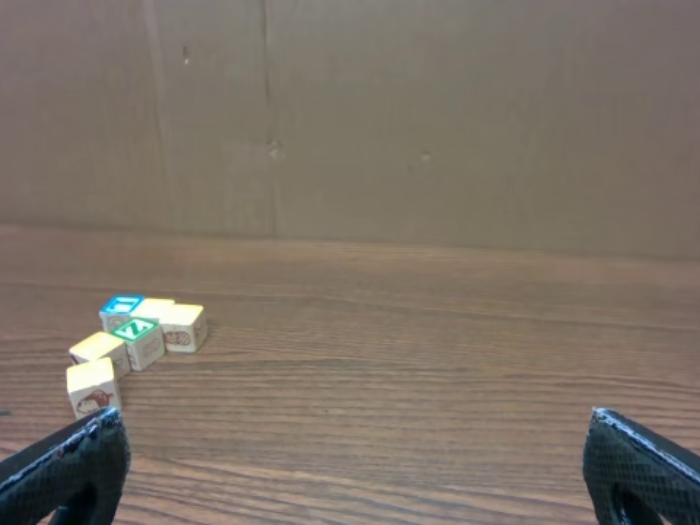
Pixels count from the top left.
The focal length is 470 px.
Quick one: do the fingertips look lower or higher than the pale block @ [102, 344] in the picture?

Lower

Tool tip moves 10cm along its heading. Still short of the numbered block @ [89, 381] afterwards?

Yes

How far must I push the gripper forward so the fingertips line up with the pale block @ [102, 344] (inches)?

Approx. 9.4in

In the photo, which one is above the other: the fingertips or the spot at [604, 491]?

The fingertips

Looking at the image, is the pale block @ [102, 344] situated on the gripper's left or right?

Left

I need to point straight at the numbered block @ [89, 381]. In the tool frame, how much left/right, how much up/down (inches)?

Left 7.4in / down 5.8in

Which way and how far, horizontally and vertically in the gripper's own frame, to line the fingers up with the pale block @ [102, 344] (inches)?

Left 7.9in / down 5.7in

